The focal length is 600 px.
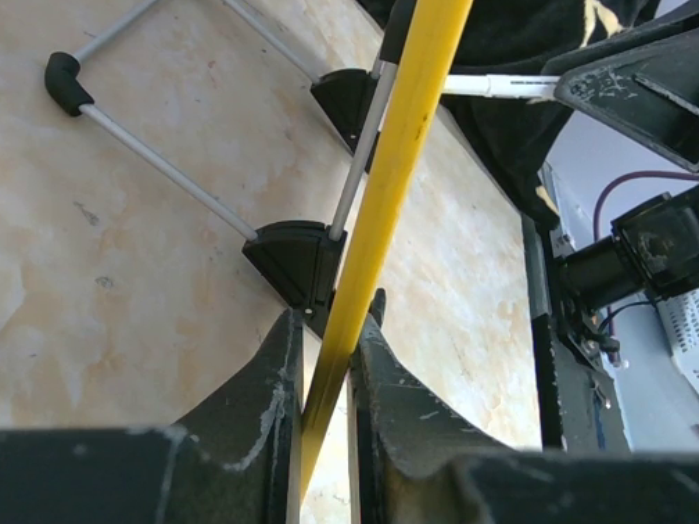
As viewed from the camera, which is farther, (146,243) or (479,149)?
(479,149)

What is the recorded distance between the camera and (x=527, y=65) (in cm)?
55.6

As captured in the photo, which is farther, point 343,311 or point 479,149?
point 479,149

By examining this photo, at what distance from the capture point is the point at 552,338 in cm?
50.7

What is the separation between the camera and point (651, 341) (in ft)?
2.78

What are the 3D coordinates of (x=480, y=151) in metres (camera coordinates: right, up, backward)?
(0.134, 0.114, -0.621)

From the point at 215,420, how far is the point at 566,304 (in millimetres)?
538

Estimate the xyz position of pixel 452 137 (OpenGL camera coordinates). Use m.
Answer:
(0.100, 0.121, -0.585)

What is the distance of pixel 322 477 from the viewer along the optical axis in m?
0.23

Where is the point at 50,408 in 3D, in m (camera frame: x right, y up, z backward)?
(-0.082, -0.040, -0.161)

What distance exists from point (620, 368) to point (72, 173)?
59.5cm

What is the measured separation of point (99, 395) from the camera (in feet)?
0.57

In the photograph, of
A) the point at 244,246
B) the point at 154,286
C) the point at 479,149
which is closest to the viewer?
the point at 154,286

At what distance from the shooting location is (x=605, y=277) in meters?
0.58

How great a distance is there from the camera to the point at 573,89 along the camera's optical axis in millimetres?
273

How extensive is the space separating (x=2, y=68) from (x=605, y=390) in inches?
20.91

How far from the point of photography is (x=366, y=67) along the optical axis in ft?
1.59

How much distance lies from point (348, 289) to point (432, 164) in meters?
0.41

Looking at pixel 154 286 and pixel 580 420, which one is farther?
pixel 580 420

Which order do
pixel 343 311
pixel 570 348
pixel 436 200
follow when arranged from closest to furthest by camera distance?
pixel 343 311
pixel 436 200
pixel 570 348

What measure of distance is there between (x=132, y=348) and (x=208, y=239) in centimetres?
6.5

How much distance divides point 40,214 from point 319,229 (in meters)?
0.11

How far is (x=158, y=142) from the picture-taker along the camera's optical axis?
0.24 metres
